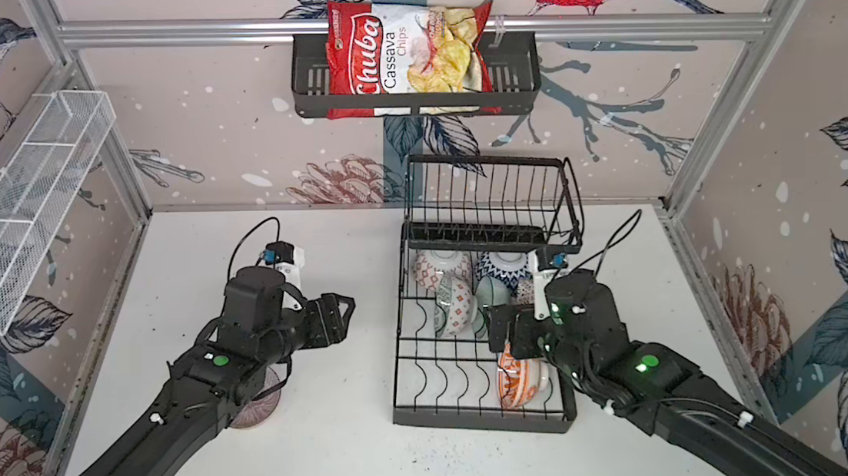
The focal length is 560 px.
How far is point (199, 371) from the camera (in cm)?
58.4
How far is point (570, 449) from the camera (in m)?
0.883
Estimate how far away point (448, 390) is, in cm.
93.3
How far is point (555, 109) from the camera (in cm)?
109.1
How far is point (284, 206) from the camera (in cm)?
125.9
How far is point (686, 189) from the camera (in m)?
1.224
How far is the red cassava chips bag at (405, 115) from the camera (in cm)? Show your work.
Edges: (330, 117), (480, 113)
True size: about 24.5 cm
Apparent size = sqrt((480 - 330)^2 + (117 - 113)^2) = 150 px
Distance = focal length * true size / apparent size = 560 * 24.5 / 150 = 91.5 cm
